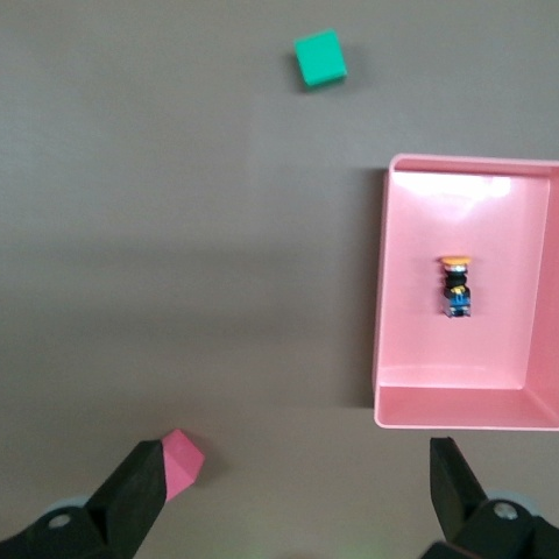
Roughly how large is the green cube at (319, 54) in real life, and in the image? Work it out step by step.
Physical size ≈ 5.2 cm
Endpoints: (314, 36), (327, 81)
Size in pixels = √((327 - 314)² + (81 - 36)²) = 47 px
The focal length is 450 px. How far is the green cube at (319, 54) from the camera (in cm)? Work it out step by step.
Depth = focal length · physical size / size in pixels = 450 · 5.2 / 47 = 49.8 cm
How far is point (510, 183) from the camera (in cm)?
59.4
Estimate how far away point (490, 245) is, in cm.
61.1
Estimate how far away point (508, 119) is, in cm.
57.7
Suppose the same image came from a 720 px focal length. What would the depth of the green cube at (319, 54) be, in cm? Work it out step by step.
Depth = focal length · physical size / size in pixels = 720 · 5.2 / 47 = 79.7 cm
